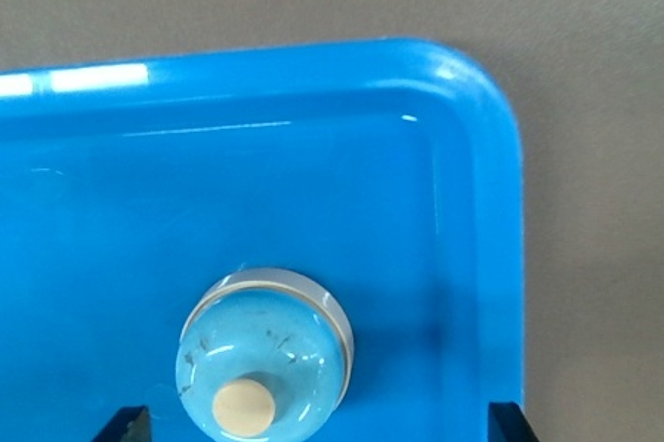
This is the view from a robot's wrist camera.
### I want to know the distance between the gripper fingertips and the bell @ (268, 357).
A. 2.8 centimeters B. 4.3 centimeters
A

